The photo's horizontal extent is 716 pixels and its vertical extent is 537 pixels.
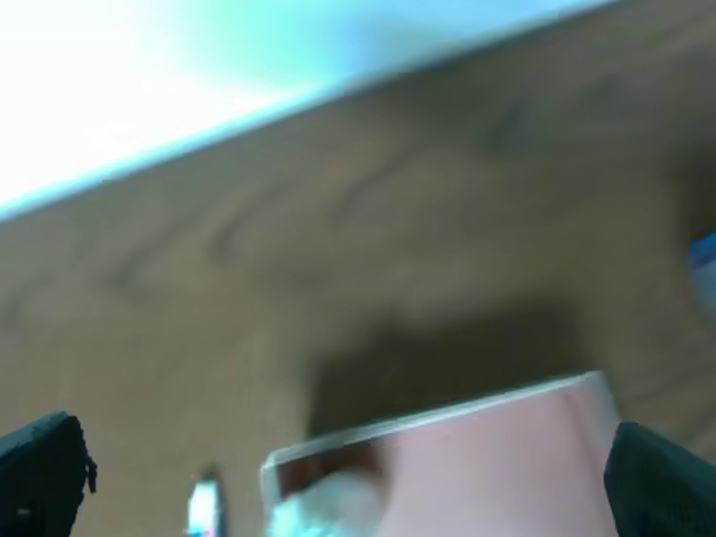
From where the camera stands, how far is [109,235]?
477mm

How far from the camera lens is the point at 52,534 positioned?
0.282 ft

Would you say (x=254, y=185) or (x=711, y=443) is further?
(x=254, y=185)

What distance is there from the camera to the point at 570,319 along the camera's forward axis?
0.399 meters

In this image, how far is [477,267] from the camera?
1.374 feet

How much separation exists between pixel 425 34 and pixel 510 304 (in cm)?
21.4

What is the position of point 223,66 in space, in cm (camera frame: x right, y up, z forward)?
(-9.3, 14.0, 37.2)

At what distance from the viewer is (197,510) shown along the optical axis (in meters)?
0.406

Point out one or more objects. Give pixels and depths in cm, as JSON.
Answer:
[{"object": "container", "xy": [495, 467], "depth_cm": 38.5}, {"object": "packet", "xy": [322, 527], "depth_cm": 24.4}]

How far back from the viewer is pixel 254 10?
332 mm

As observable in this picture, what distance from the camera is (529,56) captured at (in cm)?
45.0

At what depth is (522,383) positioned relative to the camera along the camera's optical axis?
39.4 cm

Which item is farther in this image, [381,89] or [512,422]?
[381,89]

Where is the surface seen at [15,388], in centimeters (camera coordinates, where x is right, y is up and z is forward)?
(-29.7, -10.4, 46.0)

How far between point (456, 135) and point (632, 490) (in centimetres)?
38.7

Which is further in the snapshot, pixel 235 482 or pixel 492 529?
pixel 235 482

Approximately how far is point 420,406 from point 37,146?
1.137 ft

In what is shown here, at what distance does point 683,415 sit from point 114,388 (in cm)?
42.8
